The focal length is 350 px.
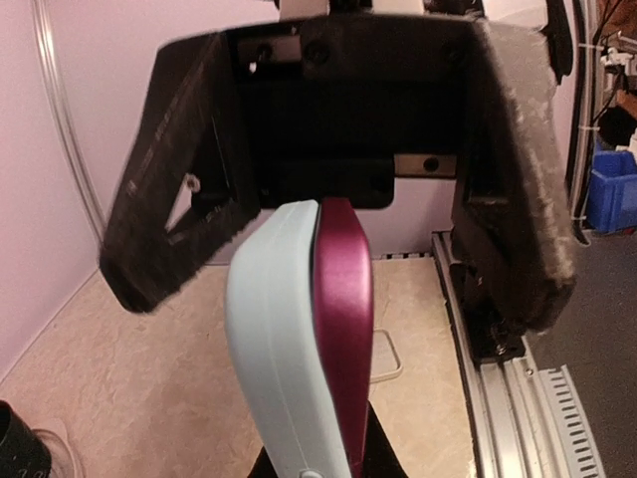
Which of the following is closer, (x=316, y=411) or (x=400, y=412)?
(x=316, y=411)

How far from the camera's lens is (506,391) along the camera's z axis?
329 millimetres

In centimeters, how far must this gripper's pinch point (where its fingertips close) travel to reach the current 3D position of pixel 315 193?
7.6

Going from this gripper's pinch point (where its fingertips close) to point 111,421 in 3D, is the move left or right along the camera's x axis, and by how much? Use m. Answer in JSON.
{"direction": "left", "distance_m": 0.262}

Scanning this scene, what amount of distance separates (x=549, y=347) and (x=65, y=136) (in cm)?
94.5

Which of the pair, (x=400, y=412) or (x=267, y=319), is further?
(x=400, y=412)

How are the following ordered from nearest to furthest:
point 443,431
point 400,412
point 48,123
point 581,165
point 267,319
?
1. point 267,319
2. point 443,431
3. point 400,412
4. point 581,165
5. point 48,123

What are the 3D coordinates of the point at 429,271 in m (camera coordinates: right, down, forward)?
(0.176, 0.051, 0.545)

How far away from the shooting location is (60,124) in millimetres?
589

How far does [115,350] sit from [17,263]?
0.287m

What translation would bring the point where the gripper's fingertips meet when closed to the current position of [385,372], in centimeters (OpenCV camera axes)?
(7.5, 10.3, 28.9)

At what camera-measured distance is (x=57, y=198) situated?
1.970 ft

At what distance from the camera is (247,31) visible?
3.84 inches

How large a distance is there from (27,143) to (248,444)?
26.55 inches

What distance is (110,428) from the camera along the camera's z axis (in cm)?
33.8

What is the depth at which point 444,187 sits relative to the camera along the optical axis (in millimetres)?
596

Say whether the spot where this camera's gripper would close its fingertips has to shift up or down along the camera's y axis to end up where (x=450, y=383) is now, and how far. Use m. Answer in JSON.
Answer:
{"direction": "down", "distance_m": 0.111}

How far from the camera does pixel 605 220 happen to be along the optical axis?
19.87 inches

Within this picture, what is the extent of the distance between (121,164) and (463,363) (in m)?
0.716

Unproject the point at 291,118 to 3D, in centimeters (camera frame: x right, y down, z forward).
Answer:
(-1.0, -4.1, 11.4)

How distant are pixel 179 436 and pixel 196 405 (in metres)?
0.046

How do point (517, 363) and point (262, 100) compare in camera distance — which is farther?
point (517, 363)

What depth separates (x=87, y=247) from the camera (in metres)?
0.692

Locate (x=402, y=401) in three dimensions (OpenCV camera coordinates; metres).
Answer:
(0.090, 0.176, 0.347)

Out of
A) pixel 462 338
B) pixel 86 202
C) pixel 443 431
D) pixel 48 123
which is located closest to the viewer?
pixel 443 431

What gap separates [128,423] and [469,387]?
405mm

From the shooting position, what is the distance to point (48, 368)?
426 millimetres
